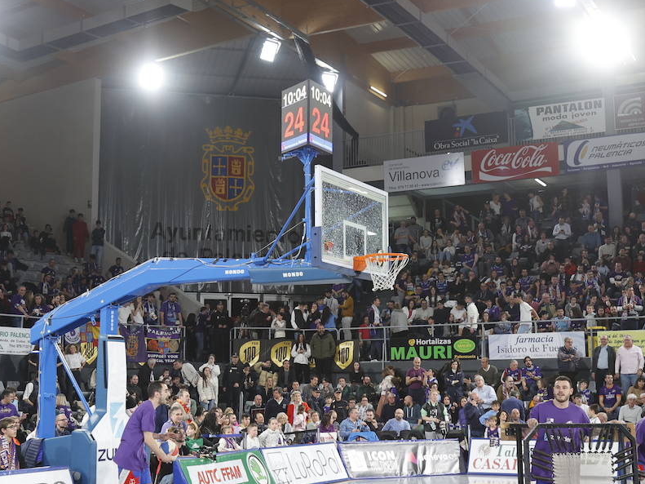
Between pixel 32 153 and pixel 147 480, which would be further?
pixel 32 153

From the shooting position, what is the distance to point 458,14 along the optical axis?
27.7 metres

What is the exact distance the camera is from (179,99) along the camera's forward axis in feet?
103

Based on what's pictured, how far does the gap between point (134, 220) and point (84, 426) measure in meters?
19.0

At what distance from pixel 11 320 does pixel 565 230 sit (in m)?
16.2

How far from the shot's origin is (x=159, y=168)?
31.0 m

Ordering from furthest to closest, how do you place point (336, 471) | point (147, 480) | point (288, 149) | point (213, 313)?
point (213, 313), point (336, 471), point (288, 149), point (147, 480)

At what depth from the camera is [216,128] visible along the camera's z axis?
31736 millimetres

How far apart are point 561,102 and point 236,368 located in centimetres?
1251

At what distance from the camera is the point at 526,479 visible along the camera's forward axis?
869cm

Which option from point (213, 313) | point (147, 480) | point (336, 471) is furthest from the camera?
point (213, 313)

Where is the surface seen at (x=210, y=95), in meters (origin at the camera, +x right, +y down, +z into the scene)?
(-3.83, -5.00, 31.67)

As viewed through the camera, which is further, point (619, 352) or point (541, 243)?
point (541, 243)

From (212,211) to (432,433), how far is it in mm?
13124

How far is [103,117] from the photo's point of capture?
3015 cm

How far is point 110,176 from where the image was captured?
30.1 metres

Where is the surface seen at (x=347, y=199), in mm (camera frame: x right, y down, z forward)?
(379, -641, 14059)

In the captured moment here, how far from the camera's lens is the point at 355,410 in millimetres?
19869

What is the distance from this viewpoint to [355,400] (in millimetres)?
22297

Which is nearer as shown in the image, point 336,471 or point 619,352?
point 336,471

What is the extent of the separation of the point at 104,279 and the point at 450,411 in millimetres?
11103

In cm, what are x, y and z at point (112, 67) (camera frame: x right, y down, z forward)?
(-624, -519, 2743)

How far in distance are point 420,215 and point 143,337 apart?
44.9 ft
